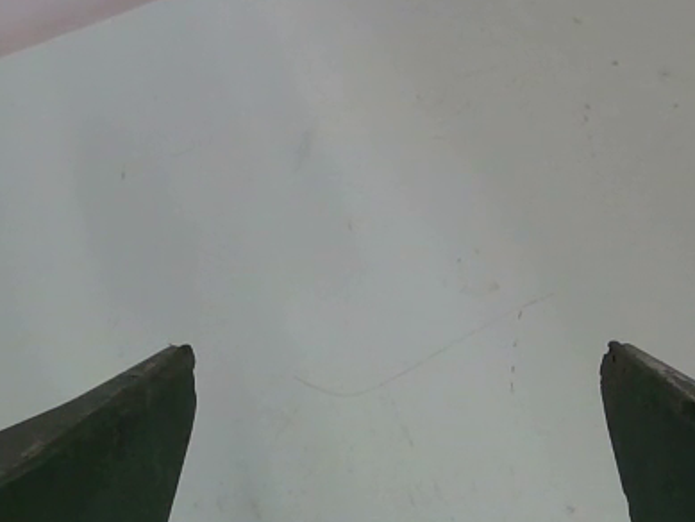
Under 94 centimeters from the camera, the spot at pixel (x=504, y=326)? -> Yes.
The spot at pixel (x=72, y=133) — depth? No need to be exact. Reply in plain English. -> Approximately 54 centimeters.
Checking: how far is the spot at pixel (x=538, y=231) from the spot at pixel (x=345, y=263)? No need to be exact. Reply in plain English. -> ~12 centimeters
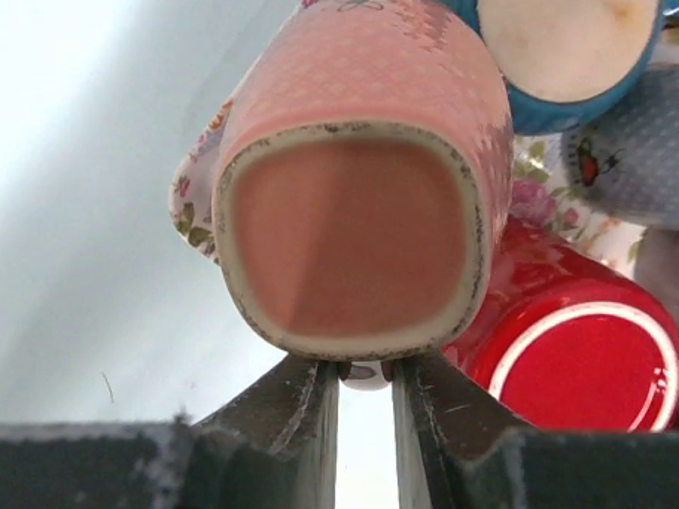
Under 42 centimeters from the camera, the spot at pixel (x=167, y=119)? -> Yes.
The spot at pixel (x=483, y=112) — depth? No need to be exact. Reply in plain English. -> Approximately 11 centimeters.
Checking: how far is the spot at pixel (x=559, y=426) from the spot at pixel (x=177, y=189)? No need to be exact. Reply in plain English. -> ~16 centimeters
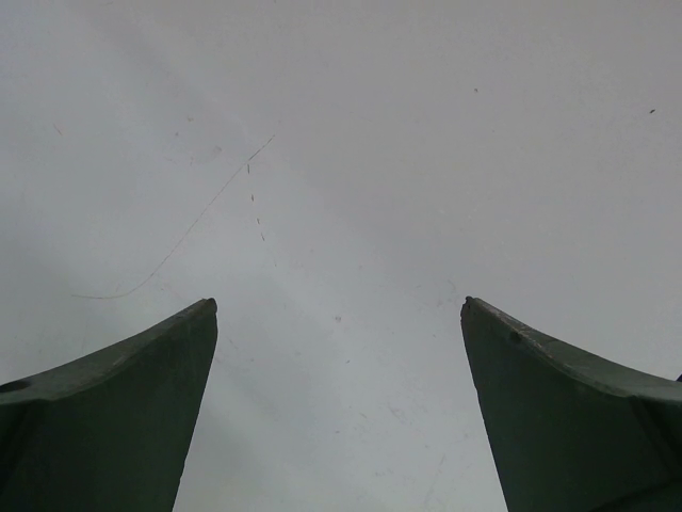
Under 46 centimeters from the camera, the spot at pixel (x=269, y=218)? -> Yes.
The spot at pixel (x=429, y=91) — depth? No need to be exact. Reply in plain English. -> Approximately 28 centimeters.
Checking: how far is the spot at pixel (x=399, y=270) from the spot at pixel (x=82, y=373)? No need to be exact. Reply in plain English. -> ~21 centimeters
